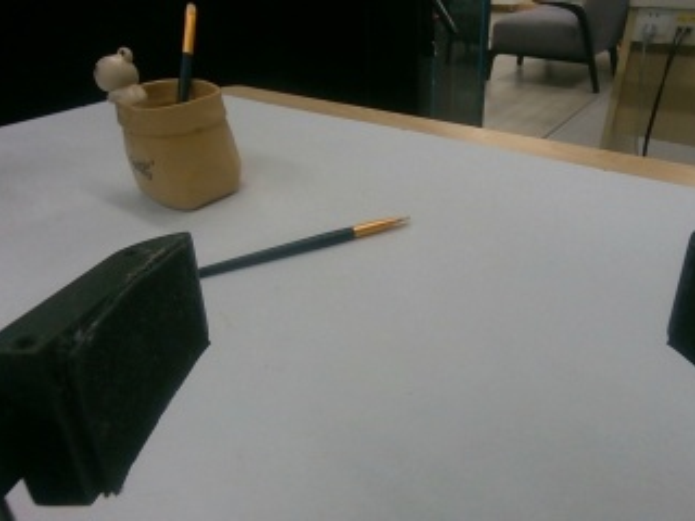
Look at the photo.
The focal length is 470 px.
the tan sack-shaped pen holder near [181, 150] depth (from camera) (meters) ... 0.325
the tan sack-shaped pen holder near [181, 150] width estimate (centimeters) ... 7.1
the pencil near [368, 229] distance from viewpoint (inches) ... 12.2
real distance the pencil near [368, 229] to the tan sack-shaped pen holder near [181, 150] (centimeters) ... 14.2
